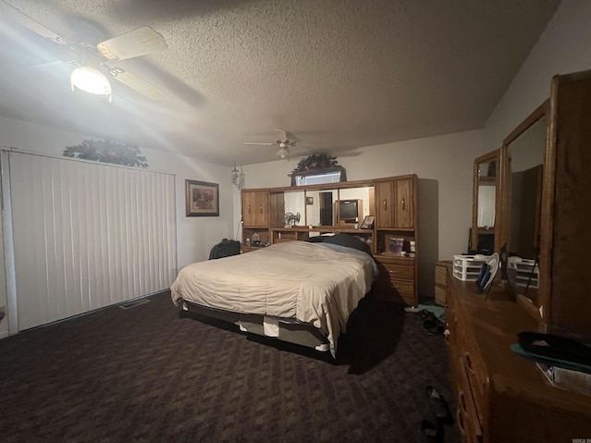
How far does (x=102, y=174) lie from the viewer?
328 cm

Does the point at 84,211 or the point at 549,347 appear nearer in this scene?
the point at 549,347

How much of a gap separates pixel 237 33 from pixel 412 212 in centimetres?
294

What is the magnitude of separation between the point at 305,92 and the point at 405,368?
2570 mm

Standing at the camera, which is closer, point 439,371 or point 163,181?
point 439,371

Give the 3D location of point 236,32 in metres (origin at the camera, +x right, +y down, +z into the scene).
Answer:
(-0.36, -1.15, 1.38)

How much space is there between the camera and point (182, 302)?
2899 millimetres

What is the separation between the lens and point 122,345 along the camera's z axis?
2.35 meters

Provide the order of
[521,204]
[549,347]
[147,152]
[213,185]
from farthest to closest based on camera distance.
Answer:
1. [213,185]
2. [147,152]
3. [521,204]
4. [549,347]

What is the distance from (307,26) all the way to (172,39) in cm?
85

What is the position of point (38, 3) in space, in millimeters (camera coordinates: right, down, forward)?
(-1331, -1130, 1174)

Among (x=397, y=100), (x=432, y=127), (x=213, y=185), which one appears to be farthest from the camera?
(x=213, y=185)

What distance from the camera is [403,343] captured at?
228 cm

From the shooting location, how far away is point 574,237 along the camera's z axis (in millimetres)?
829

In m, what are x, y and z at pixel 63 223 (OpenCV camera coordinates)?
(-3.01, 0.02, 2.94)

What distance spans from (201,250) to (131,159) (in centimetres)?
206

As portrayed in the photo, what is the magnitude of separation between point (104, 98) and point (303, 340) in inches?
116

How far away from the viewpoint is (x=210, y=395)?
1.68 metres

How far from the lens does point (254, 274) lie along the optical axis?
7.79 ft

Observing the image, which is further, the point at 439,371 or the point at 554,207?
the point at 439,371

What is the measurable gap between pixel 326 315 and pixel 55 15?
2.54 metres

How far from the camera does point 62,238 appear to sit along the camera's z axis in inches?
116

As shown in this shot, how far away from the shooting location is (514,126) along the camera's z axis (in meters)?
1.92
